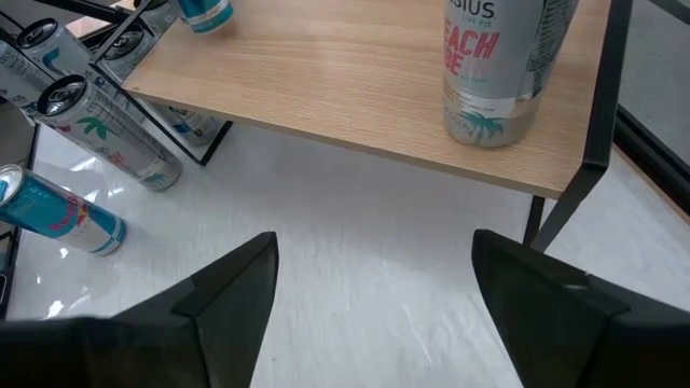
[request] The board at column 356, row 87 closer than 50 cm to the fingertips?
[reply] Yes
